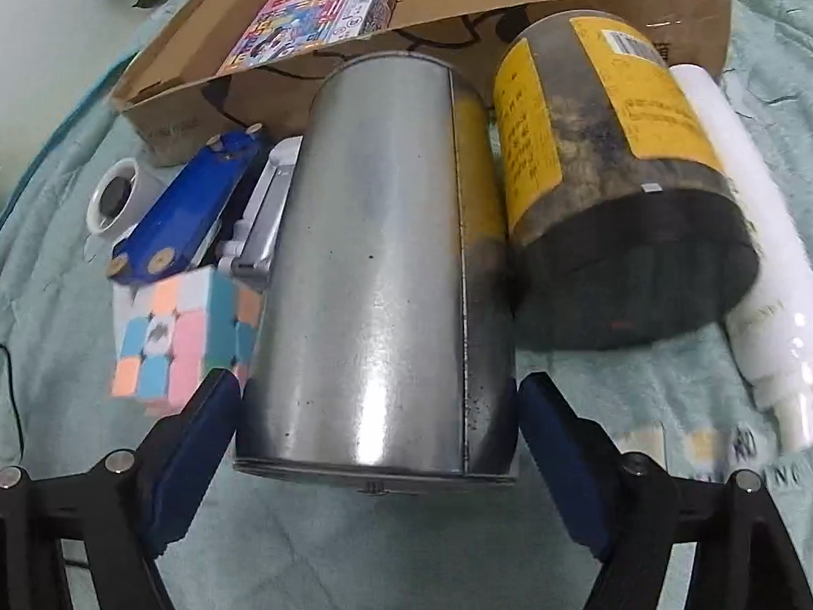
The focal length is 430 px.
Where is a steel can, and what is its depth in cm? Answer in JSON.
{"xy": [379, 383], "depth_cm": 9.2}
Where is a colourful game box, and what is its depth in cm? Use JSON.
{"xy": [345, 6], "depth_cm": 28.5}
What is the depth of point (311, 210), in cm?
12.4
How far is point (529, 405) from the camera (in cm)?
10.0
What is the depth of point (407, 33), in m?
0.182
